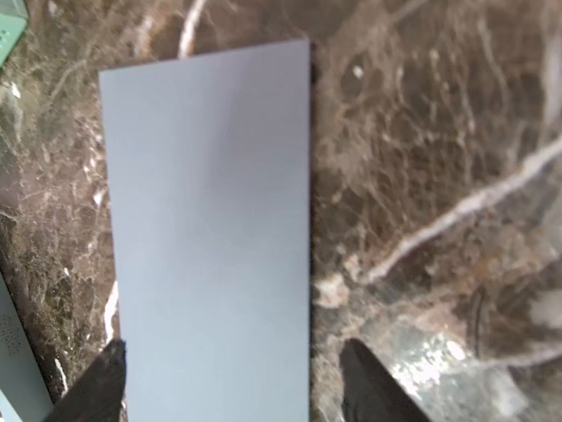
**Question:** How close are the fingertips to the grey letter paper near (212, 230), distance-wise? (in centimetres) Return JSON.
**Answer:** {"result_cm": 6.2}

